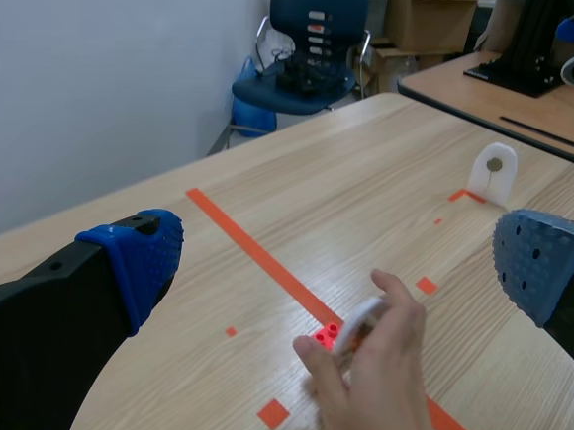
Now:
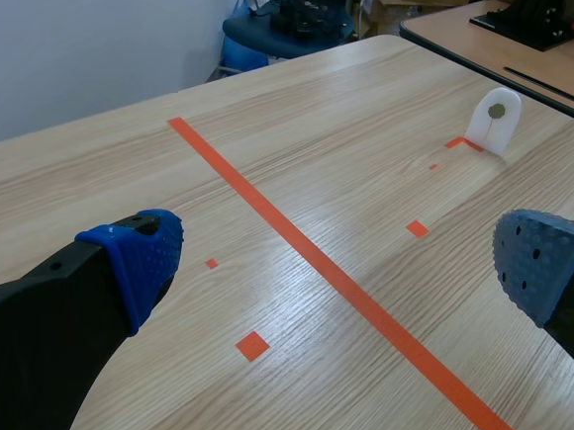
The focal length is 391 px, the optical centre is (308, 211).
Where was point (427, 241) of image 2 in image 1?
[437, 297]
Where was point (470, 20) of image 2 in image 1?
[464, 72]
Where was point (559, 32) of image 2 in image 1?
[550, 78]
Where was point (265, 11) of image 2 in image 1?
[271, 72]
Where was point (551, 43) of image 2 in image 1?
[544, 89]
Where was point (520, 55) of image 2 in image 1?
[514, 104]
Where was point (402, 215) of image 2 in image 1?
[411, 273]
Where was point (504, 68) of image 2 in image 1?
[500, 118]
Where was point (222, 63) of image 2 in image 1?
[232, 121]
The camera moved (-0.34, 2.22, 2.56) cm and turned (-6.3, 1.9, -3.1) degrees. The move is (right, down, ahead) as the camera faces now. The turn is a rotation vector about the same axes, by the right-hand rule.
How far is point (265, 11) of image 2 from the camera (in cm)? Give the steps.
Match in image 1: (271, 72)
Lens distortion: small
Without the rotation = (271, 72) rotated by (6.3, -1.9, 3.1) degrees = (265, 19)
Shift in y = 19 - 11 = 8 px, too small to triangulate
Depth by eye ~ 165.9 cm
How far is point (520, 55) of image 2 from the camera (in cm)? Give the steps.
Match in image 1: (514, 104)
Lens distortion: small
Without the rotation = (514, 104) rotated by (6.3, -1.9, 3.1) degrees = (511, 70)
Shift in y = 70 - 55 = 15 px
Pixels from centre = 70 - 211 = -141 px
Depth = (focal length * move down - pixels from centre * move ahead) / shift = (391 * 2.22 - (-141) * 2.56) / 15 = (868.02 - (-360.96)) / 15 = 1228.98 / 15 = 81.9 cm
